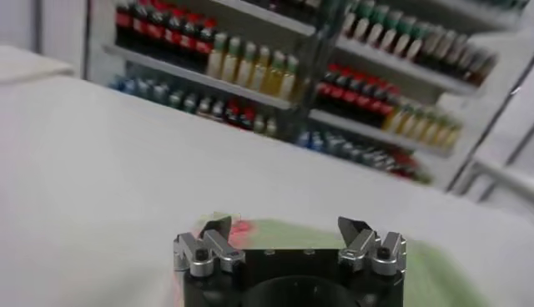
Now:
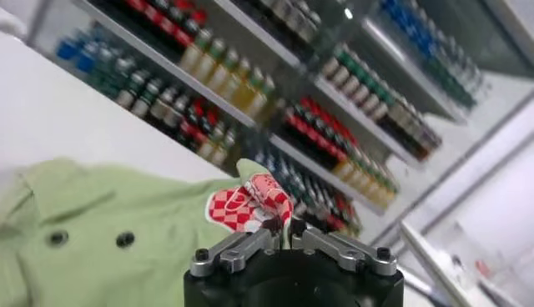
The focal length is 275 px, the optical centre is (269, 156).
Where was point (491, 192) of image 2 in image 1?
out of view
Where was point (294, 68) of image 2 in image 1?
[312, 38]
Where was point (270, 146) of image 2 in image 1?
[312, 122]
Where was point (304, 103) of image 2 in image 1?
[331, 69]
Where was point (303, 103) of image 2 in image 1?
[331, 70]
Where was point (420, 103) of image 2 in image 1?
[461, 25]
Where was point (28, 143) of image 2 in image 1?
[111, 146]
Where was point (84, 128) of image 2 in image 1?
[147, 130]
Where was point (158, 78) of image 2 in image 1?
[191, 93]
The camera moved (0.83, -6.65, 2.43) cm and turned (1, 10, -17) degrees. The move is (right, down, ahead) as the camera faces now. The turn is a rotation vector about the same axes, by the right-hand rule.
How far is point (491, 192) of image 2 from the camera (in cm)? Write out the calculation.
In image 1: out of view, so can't triangulate
Depth ≈ 229.2 cm
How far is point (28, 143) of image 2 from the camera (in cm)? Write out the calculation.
In image 1: (111, 146)
Lens distortion: small
With the camera's turn undone = (111, 146) rotated by (-1, -10, 17) degrees = (51, 91)
Shift in y = 91 - 143 = -52 px
Pixels from centre = 91 - 156 = -65 px
Depth = (focal length · move down - pixels from centre · move ahead) / shift = (275 · (-6.65) - (-65) · 2.43) / (-52) = (-1828.75 - (-157.95)) / (-52) = -1670.8 / (-52) = 32.1 cm
